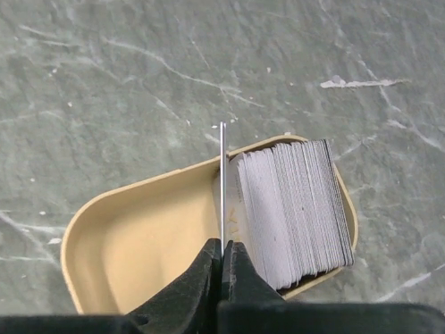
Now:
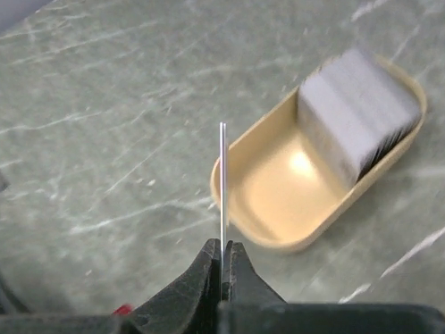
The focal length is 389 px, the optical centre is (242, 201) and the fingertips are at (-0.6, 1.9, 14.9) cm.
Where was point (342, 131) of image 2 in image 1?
[264, 244]
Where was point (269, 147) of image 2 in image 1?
[166, 198]
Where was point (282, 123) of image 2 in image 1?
[196, 178]
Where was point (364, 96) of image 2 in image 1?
[304, 212]
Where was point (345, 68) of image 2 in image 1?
[299, 162]
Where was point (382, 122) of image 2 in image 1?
[310, 253]
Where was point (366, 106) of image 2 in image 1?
[302, 225]
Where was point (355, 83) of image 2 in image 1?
[300, 190]
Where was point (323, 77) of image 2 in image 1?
[271, 159]
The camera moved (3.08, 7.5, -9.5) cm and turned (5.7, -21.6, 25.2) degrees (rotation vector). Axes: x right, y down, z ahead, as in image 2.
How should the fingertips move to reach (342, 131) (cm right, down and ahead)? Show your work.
In image 1: (264, 244)
Lens distortion: small
With the camera's turn undone = (264, 244) rotated by (-5.7, 21.6, -25.2) degrees = (447, 240)
Disparity in y = 240 − 131 = 109 px
Pixels from centre = 240 − 201 = 39 px
Depth = (focal length × move down − pixels from centre × move ahead) / disparity = (389 × 7.5 − 39 × (-9.5)) / 109 = (2917.5 − (-370.5)) / 109 = 3288 / 109 = 30.2 cm
Right of the camera = (x − centre x) × depth / focal length = (342 − 242) × 30.2 / 389 = 7.8 cm
Down from the camera = (y − centre y) × depth / focal length = (131 − 201) × 30.2 / 389 = -5.4 cm
Offset = (right, down, depth) − fingertips = (7.8, -5.4, 30.2) − (-0.6, 1.9, 14.9) = (8.4, -7.3, 15.3) cm
If I closed now, would that point be between the fingertips? no
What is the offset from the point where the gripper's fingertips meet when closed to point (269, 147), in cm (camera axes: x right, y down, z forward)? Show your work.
In image 1: (166, 198)
Lens distortion: small
With the camera's turn undone = (166, 198) rotated by (-5.7, 21.6, -25.2) degrees = (324, 237)
Disparity in y = 237 − 147 = 90 px
Pixels from centre = 237 − 201 = 36 px
Depth = (focal length × move down − pixels from centre × move ahead) / disparity = (389 × 7.5 − 36 × (-9.5)) / 90 = (2917.5 − (-342)) / 90 = 3259.5 / 90 = 36.2 cm
Right of the camera = (x − centre x) × depth / focal length = (269 − 242) × 36.2 / 389 = 2.5 cm
Down from the camera = (y − centre y) × depth / focal length = (147 − 201) × 36.2 / 389 = -5.0 cm
Offset = (right, down, depth) − fingertips = (2.5, -5.0, 36.2) − (-0.6, 1.9, 14.9) = (3.1, -6.9, 21.3) cm
If I closed now, would that point be between the fingertips? no
